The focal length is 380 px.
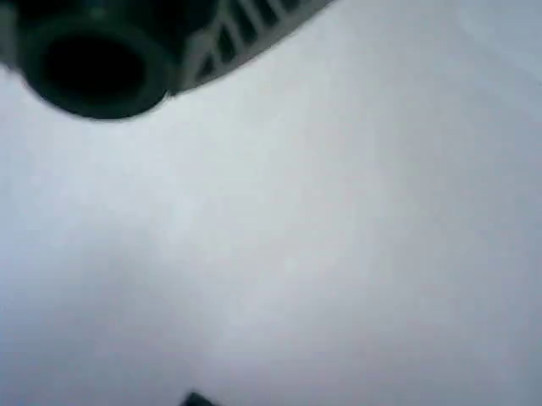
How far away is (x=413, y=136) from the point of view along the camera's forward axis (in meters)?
0.165

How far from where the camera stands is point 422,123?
0.161 metres

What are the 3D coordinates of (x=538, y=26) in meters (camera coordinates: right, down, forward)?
(0.100, -0.063, 0.141)

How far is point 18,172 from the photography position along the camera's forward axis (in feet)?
0.613

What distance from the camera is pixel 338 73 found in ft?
0.503

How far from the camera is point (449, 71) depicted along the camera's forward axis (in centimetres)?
15.1

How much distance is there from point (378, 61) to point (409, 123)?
3.0 cm

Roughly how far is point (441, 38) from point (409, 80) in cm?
1.8

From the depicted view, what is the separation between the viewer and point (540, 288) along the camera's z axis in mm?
201

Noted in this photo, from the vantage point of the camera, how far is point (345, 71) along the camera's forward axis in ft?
0.502

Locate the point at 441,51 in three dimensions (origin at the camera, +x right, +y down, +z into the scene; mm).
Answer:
(67, -56, 147)

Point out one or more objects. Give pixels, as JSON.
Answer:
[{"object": "black cylindrical sleeve", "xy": [94, 73]}]

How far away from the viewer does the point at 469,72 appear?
0.150 m
